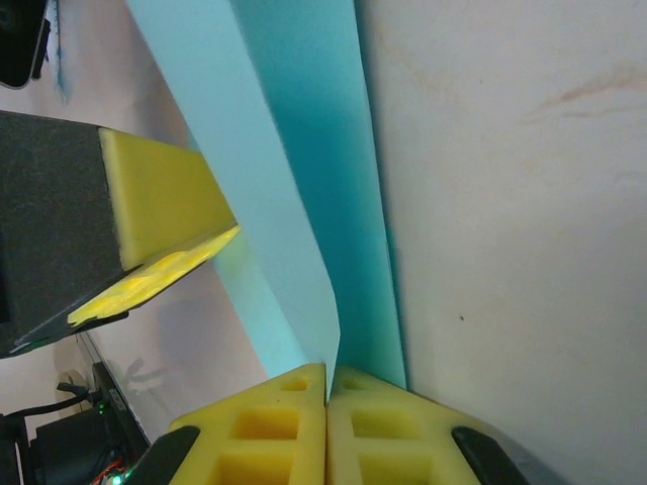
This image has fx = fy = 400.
Taking depth into account, what's the distance between the spot at pixel 450,155 and the spot at pixel 131,362?
(A) 1074mm
(B) 313mm
(C) 580mm
-> B
Which is the closer of the two, the spot at pixel 450,155 or the spot at pixel 131,362?
(A) the spot at pixel 131,362
(B) the spot at pixel 450,155
-> B
What depth would a depth sensor at the camera report for the spot at pixel 374,60?
(A) 25mm
(B) 36mm
(C) 52mm
(D) 76mm
-> D
From the camera's viewpoint, is the spot at pixel 293,280 closer in than the spot at pixel 483,416?
(A) Yes
(B) No
-> B
Would you say the spot at pixel 135,49 sits under 100mm away from the camera?
(A) Yes
(B) No
-> B
